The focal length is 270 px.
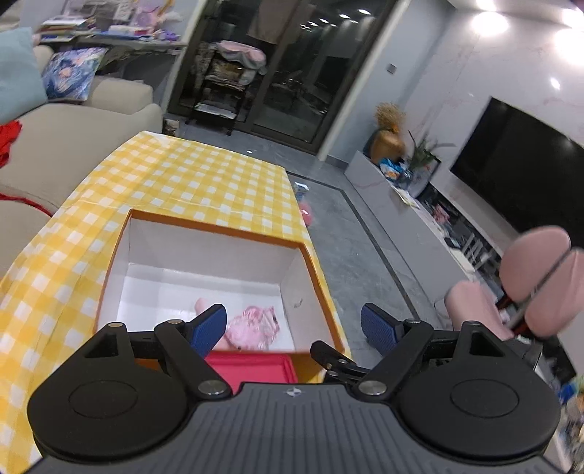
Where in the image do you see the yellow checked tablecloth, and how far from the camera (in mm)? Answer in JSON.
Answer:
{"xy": [190, 175], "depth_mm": 714}

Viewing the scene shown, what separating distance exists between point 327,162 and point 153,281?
2662 millimetres

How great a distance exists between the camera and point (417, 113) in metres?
2.154

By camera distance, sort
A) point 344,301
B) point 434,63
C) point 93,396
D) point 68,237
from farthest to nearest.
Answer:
point 434,63
point 344,301
point 68,237
point 93,396

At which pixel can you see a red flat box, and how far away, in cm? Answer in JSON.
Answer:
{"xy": [252, 366], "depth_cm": 25.6}

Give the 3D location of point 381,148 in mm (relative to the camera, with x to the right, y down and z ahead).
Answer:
(796, -865, 2276)

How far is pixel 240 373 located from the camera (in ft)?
0.802

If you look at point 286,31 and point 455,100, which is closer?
point 455,100

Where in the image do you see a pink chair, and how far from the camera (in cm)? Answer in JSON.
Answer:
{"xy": [526, 284], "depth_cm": 77.3}

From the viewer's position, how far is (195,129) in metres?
2.125

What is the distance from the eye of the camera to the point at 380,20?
1949 millimetres

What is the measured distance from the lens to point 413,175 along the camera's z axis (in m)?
2.042

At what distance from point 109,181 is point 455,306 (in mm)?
1103

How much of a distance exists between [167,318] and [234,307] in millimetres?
118

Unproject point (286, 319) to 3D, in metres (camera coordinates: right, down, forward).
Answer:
(-0.013, 0.135, 0.473)

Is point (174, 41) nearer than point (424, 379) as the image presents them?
No

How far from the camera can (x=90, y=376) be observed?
0.052 meters

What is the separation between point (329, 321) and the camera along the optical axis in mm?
362

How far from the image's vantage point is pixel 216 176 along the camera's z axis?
0.769 metres

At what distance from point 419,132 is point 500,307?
1715 mm
